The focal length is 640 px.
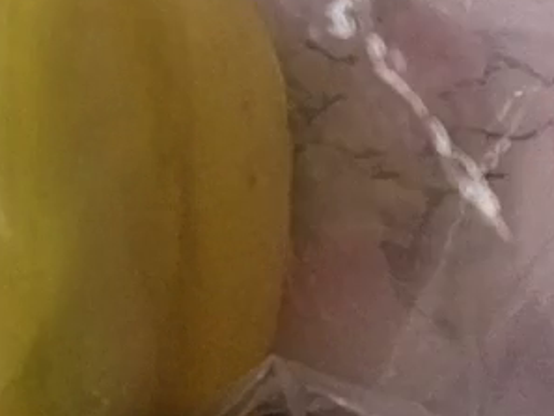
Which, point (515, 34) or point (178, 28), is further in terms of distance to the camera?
point (515, 34)

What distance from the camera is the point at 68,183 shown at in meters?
0.065

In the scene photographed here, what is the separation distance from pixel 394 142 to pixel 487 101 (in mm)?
18

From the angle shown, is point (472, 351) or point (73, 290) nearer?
point (73, 290)

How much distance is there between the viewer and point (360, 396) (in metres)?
0.109

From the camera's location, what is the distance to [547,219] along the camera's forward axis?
0.317 ft

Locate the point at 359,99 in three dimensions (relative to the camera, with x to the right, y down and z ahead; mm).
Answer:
(15, -20, 117)

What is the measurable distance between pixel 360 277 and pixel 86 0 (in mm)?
69

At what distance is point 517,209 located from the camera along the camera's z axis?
9.9 centimetres

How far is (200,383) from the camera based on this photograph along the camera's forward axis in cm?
8.7

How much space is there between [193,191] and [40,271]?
2.4 centimetres

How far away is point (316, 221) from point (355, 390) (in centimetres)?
3.2

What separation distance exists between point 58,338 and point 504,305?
68 millimetres

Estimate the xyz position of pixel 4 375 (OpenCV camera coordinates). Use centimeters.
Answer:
(-2.8, 1.8, 6.2)

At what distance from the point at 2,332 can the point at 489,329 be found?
0.073 m

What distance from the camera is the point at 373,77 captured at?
116mm

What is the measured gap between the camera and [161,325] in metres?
0.079

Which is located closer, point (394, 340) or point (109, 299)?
point (109, 299)

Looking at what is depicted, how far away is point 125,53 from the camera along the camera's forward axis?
0.070 meters

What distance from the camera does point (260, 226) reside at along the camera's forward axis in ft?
0.299

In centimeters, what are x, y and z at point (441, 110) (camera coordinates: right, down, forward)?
(2.9, -1.6, 10.8)
